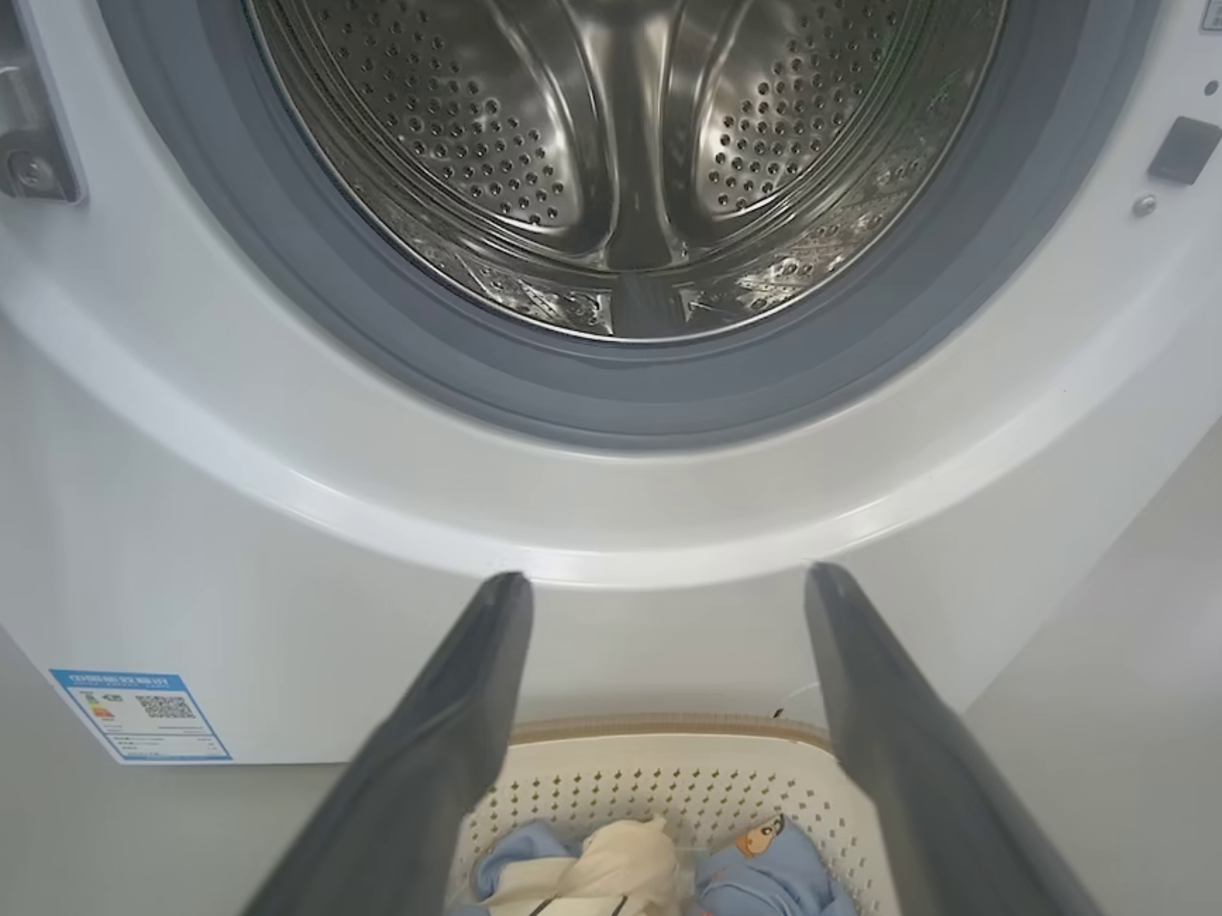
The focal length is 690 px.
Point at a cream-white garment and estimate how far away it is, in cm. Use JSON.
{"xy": [565, 901], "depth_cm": 34.2}
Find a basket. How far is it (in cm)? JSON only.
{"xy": [704, 771], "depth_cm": 41.2}
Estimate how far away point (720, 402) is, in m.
0.297
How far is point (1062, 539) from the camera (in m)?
0.372
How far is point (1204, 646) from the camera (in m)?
0.691
